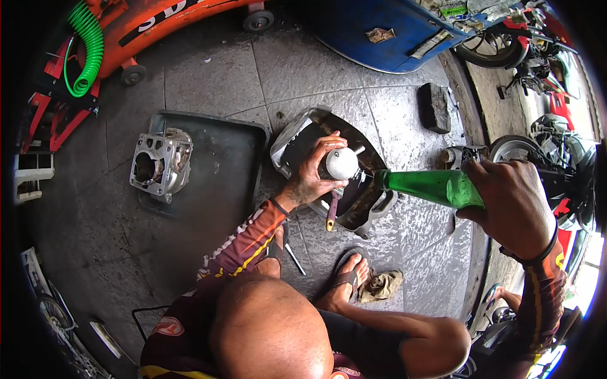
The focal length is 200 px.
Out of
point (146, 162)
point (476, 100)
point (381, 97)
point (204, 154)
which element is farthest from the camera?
point (476, 100)

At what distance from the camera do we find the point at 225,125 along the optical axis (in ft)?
1.482

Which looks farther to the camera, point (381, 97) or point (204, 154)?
point (381, 97)

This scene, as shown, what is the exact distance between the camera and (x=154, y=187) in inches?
12.03

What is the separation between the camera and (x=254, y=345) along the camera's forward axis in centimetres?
8.9

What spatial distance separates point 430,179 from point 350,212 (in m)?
0.326

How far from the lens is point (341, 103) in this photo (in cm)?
51.9

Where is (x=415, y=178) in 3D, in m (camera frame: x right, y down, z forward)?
(0.136, -0.013, 0.232)

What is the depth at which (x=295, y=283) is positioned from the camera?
0.531 m

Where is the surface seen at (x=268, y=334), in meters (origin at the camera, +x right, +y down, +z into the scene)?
(-0.029, 0.094, 0.097)

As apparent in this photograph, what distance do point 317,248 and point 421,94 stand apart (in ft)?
2.078

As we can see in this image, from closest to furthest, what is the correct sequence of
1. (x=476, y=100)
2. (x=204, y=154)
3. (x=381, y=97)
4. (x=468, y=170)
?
(x=468, y=170) → (x=204, y=154) → (x=381, y=97) → (x=476, y=100)

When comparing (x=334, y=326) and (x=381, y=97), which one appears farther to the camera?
(x=381, y=97)

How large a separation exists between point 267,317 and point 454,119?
88.6 cm

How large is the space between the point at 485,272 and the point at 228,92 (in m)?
1.654

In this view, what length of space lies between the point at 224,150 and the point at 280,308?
0.436 metres

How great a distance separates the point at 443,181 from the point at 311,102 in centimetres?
41.6

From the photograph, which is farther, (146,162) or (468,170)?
(146,162)

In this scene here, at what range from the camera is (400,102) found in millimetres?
556

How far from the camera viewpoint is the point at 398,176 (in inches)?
10.12

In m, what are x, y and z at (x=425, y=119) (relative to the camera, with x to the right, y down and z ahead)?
(0.386, -0.238, 0.558)

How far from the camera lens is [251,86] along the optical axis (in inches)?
18.25

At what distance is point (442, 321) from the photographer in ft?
0.721
